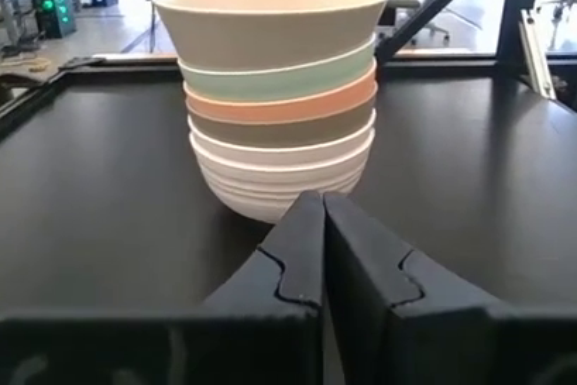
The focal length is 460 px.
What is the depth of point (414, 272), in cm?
6.6
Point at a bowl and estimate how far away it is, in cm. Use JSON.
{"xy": [246, 24], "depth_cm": 27.3}
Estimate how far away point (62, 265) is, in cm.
35.1
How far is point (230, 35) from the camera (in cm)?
28.0
